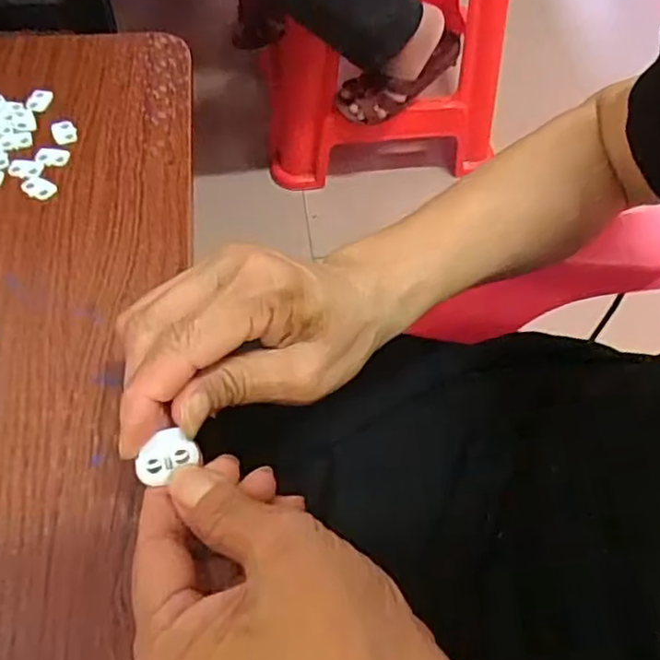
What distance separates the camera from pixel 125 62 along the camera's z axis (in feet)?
1.44

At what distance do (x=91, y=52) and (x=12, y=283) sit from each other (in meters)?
0.20

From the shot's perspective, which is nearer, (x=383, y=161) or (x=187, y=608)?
(x=187, y=608)

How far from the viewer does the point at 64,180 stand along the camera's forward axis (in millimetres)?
380

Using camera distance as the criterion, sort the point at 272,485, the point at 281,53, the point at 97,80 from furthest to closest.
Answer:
1. the point at 281,53
2. the point at 97,80
3. the point at 272,485

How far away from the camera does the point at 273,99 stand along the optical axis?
110.9cm

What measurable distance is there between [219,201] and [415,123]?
0.34 meters

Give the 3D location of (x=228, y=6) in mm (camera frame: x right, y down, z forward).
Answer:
(-220, -704, 1385)

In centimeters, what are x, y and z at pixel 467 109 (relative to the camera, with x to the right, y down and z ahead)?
(22.4, -35.9, 102.7)

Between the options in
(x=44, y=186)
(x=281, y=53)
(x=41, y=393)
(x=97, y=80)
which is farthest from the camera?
(x=281, y=53)

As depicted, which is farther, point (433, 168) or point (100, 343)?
point (433, 168)

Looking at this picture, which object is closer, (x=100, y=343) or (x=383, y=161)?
(x=100, y=343)

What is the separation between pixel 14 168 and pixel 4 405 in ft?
0.50

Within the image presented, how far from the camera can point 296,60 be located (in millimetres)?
1061

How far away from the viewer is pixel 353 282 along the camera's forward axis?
29.6cm

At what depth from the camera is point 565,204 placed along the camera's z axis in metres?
0.36

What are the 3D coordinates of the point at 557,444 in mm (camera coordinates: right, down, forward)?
(133, 66, 380)

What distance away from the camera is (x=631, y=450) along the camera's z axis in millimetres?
356

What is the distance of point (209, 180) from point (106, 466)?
818mm

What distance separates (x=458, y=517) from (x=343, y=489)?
0.07 m

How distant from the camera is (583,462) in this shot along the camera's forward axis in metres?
0.37

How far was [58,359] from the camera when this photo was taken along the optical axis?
321 mm

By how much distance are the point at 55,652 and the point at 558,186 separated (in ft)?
1.06
